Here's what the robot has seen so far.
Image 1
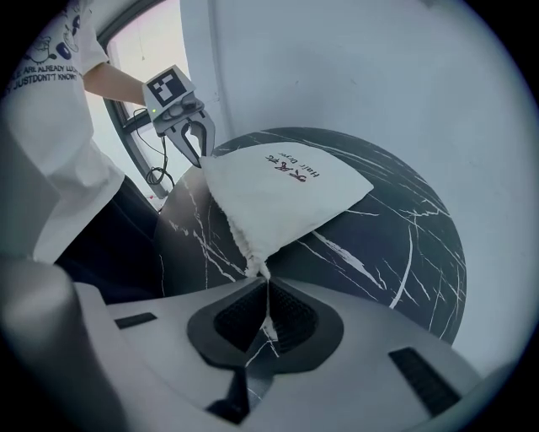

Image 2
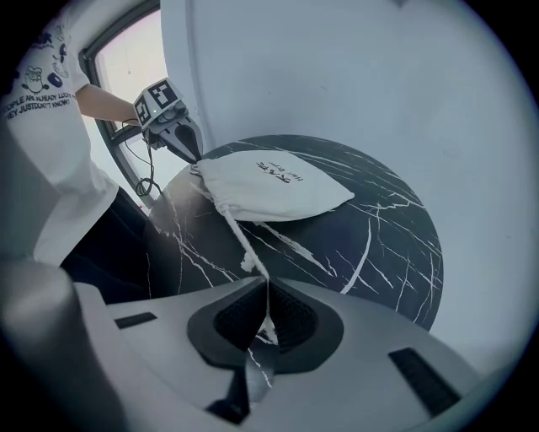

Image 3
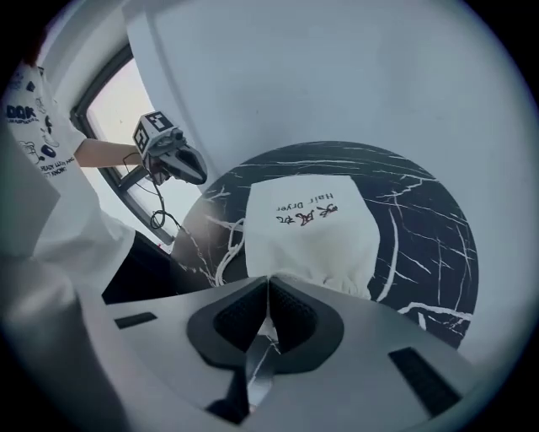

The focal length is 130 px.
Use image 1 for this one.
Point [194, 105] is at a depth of 0.170 metres.
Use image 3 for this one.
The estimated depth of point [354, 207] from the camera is 0.224 metres.
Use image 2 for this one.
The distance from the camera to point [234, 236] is 0.205 metres.
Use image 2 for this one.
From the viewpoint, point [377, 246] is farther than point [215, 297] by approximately 0.115 metres.
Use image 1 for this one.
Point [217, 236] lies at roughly 0.177 metres from the camera.
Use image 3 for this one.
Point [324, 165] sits 0.368 metres from the camera.
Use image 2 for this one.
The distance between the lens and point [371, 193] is 0.276 metres.
